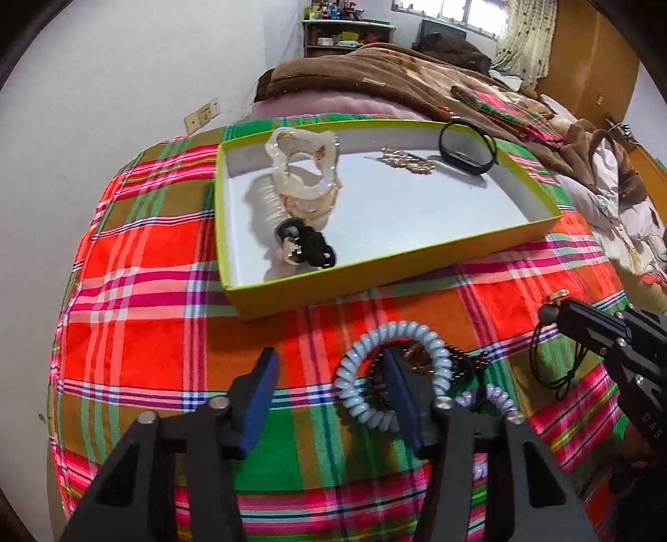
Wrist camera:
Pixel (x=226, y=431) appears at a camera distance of 7 centimetres.
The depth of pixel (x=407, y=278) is 15 centimetres.
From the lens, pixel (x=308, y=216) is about 15 centimetres away.
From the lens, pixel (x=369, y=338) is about 13 centimetres away.
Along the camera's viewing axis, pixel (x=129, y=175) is 21 centimetres out.
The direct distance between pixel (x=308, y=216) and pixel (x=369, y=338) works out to 8 centimetres.
